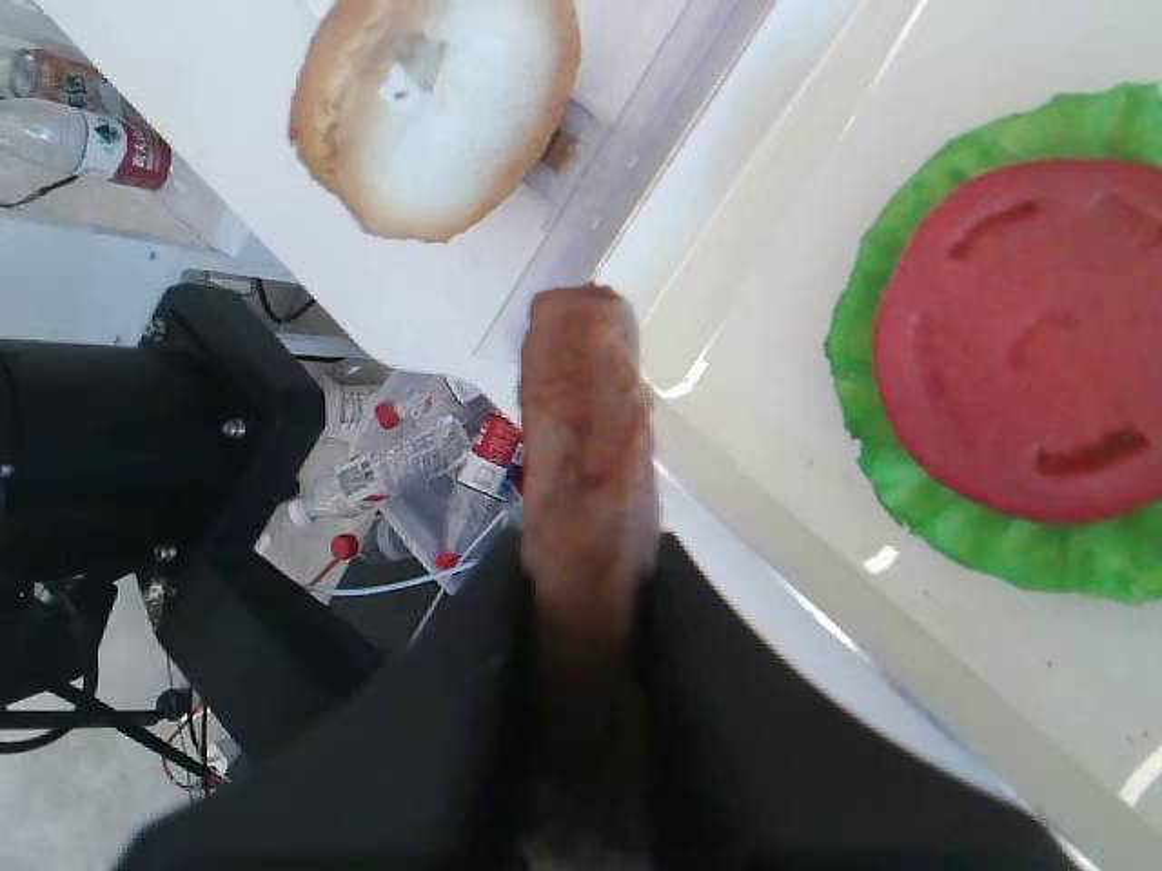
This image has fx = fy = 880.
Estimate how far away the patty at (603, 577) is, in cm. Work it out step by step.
Actual size ≈ 1.3 cm
Edges: (531, 578), (647, 577)
Size in the image = √((647 - 531)² + (578 - 577)²) = 116 px
Distance from the camera = focal length · actual size / size in the image = 880 · 1.3 / 116 = 9.9 cm
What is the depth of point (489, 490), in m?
1.112
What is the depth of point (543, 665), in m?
0.101
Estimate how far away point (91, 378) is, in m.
0.369
